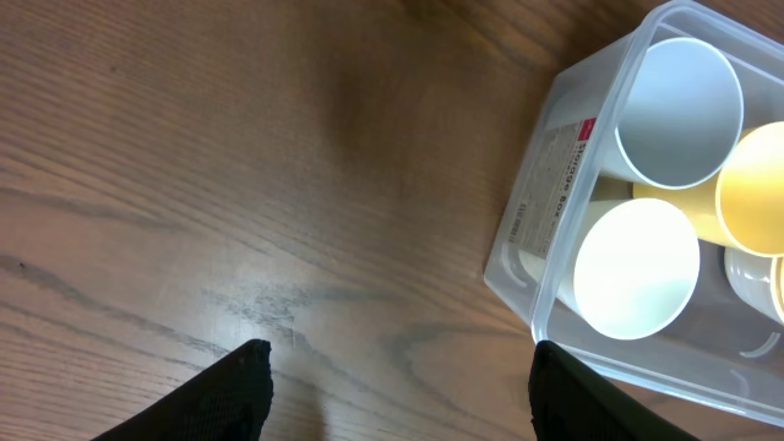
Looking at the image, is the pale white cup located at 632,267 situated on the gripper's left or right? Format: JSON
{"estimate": "right"}
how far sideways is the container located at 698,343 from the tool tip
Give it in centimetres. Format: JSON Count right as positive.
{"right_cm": 25.7}
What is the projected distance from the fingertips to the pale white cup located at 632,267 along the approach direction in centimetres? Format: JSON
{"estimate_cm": 11.2}
